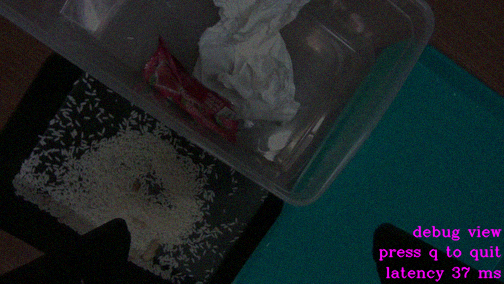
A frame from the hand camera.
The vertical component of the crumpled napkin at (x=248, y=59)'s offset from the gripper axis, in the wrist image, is 1.4 inches up.
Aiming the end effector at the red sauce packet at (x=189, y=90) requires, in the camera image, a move up.
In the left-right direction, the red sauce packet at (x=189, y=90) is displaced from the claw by 2.3 inches left.
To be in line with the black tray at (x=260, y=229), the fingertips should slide 0.3 inches right.
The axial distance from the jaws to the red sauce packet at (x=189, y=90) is 6.4 inches.
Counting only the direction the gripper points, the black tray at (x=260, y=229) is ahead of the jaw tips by 6.0 inches.
